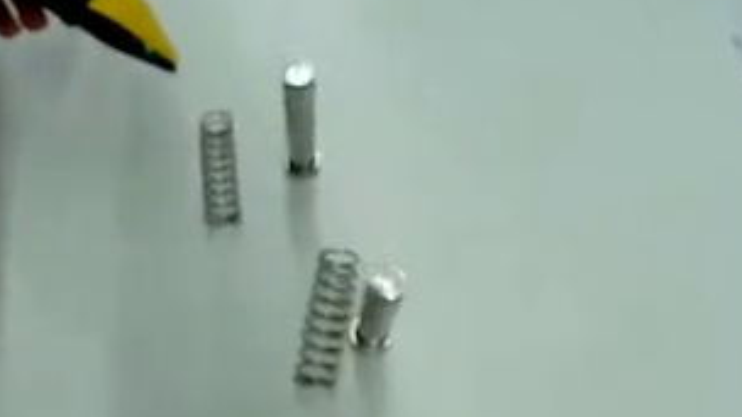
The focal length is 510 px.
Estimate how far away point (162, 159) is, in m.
0.214
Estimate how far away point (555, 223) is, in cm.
22.5
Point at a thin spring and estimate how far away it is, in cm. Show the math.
Location: (330, 303)
Edges: (313, 384), (344, 249)
Size in pixels = sqrt((344 - 313)^2 + (384 - 249)^2) = 139 px
Actual size ≈ 5.5 cm
Distance from the camera = focal length * actual size / size in pixels = 510 * 5.5 / 139 = 20.2 cm
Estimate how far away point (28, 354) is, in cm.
17.2
